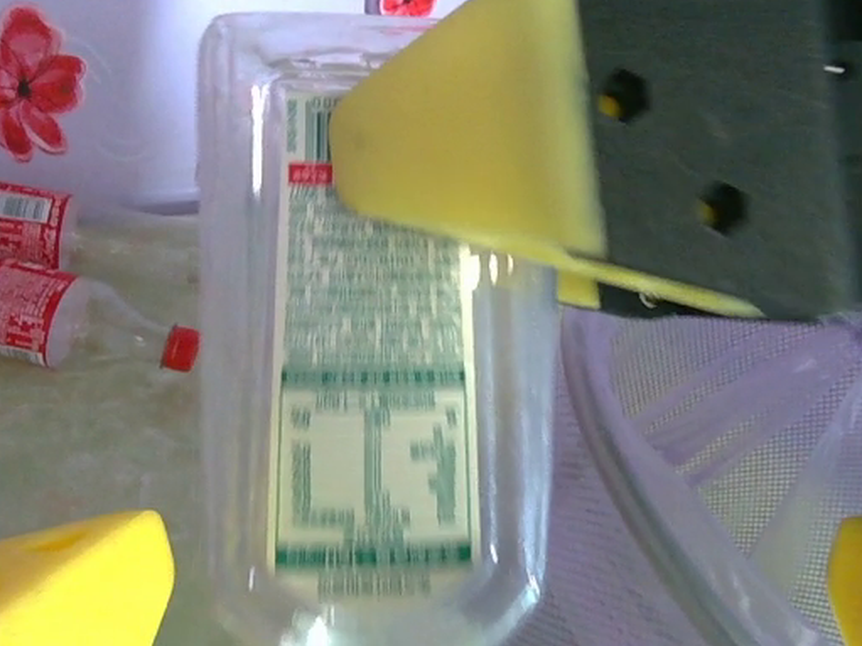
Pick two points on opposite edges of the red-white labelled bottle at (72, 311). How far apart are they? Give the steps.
Real size ~ 6.4 cm
Edges: (58, 369), (81, 277)
Size in the image = sqrt((81 - 58)**2 + (369 - 277)**2) = 95 px
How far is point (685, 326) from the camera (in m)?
0.424
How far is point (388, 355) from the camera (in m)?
0.099
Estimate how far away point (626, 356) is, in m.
0.439
